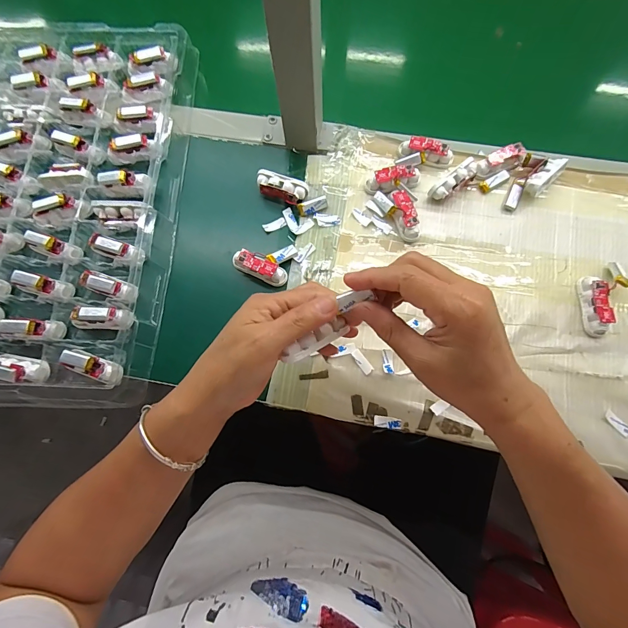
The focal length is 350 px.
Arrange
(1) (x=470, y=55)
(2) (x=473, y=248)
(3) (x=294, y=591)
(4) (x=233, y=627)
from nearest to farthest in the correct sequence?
1. (4) (x=233, y=627)
2. (3) (x=294, y=591)
3. (2) (x=473, y=248)
4. (1) (x=470, y=55)

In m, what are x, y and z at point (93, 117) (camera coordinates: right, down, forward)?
(-0.266, -0.237, 0.420)

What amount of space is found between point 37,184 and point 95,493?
0.35m

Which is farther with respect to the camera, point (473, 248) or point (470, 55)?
point (470, 55)

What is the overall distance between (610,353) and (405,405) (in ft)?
0.70

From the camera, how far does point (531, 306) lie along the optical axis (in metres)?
0.36

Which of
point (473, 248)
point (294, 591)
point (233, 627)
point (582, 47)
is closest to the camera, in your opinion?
point (233, 627)

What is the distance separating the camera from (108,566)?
0.883 feet

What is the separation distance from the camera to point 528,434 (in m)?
0.22

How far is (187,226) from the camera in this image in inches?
15.94

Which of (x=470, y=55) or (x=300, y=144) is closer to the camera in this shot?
(x=300, y=144)

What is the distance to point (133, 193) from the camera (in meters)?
0.39

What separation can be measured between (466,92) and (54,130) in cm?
119.3

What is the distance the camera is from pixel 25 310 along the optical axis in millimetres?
369

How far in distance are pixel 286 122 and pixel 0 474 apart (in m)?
1.37

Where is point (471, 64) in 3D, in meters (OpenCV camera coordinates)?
(0.485, -0.768, 1.073)

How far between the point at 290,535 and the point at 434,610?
15.6 cm

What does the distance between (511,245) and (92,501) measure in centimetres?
45.4

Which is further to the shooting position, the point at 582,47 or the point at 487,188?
the point at 582,47

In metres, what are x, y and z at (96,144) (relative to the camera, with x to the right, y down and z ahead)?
(-0.254, -0.199, 0.407)

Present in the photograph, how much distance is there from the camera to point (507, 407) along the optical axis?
224mm

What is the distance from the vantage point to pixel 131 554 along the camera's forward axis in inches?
11.55

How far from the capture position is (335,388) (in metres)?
0.35
